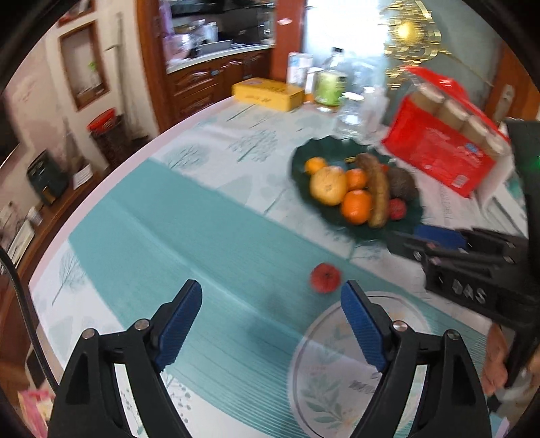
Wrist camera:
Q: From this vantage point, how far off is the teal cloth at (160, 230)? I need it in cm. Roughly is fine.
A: Close to 26 cm.
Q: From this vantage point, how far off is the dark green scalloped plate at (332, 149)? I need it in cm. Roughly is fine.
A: Close to 36 cm.
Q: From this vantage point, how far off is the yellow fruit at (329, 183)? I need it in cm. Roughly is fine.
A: Close to 26 cm.
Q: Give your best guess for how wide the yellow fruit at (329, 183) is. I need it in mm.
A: About 51 mm.
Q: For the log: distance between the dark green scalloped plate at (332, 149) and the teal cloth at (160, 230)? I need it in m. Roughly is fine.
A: Somewhere around 0.33 m.
